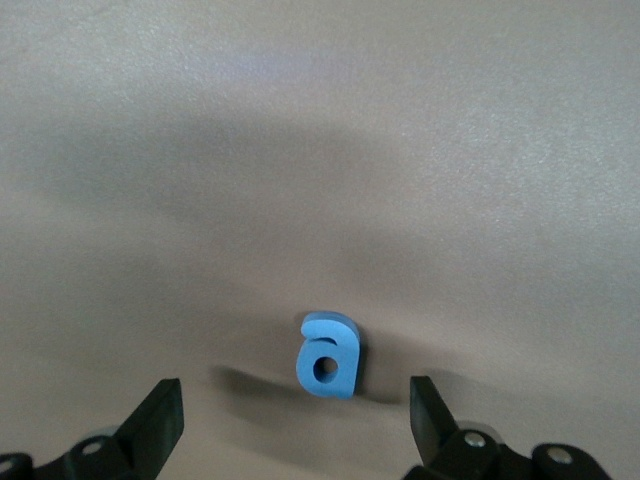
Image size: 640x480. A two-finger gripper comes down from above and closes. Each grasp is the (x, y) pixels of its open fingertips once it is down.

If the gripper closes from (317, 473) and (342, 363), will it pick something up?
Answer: No

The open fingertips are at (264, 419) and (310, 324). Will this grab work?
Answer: No

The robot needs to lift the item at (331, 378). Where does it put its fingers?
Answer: [[273, 346], [385, 356]]

